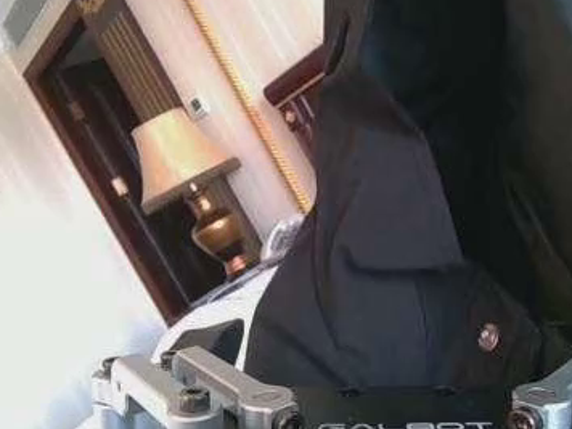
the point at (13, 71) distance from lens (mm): 3776
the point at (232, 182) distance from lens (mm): 2888
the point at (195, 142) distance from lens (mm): 2562
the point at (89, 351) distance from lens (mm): 3580
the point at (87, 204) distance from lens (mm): 3808
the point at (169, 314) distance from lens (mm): 3826
